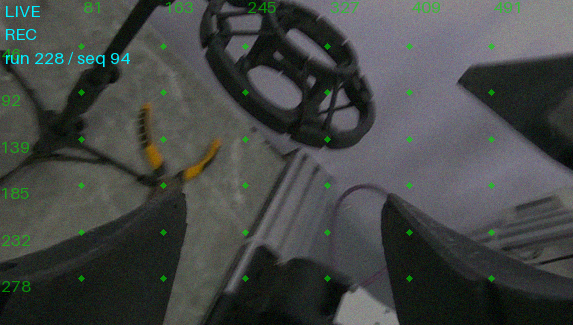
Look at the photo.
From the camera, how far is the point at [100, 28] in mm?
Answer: approximately 493 millimeters
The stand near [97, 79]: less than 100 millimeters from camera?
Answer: no
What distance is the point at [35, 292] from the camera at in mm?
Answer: approximately 64 millimeters
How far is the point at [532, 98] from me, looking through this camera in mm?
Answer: approximately 206 millimeters
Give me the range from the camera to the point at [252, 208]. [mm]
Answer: approximately 547 millimeters
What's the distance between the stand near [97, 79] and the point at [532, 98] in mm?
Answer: approximately 281 millimeters
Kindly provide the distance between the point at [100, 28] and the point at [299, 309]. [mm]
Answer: approximately 412 millimeters
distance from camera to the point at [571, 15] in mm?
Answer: approximately 406 millimeters
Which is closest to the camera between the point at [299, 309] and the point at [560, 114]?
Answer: the point at [560, 114]
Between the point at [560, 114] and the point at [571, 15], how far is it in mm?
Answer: approximately 391 millimeters
